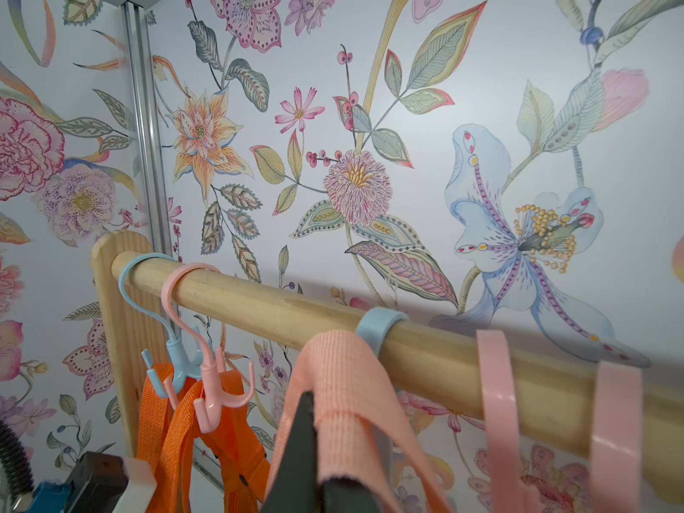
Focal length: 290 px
**Question:** How far is it from the hooks near 213,393 over to the spot at 363,423 (mm)?
**Answer:** 176

**Question:** i need the depth for the hooks near 213,393
(in mm)
**Answer:** 209

**Question:** Could you work out the distance between the spot at 58,256 and the spot at 400,101 (mm)?
**Answer:** 616

**Question:** The spot at 317,219 and the spot at 363,423: which one is nearer to the camera?
**Answer:** spot at 363,423

**Question:** between the spot at 58,256 and the spot at 446,137 which is further from camera
**Answer:** spot at 58,256

**Question:** Between the spot at 635,180 and the spot at 95,222, which is at greater depth?
**Answer:** spot at 95,222

**Question:** Depth to the spot at 400,101, please. (in mm)
**Answer:** 341

**Question:** If you stretched a string from the spot at 635,180 straight to the spot at 95,222, how long would it be (mm)?
**Answer:** 767

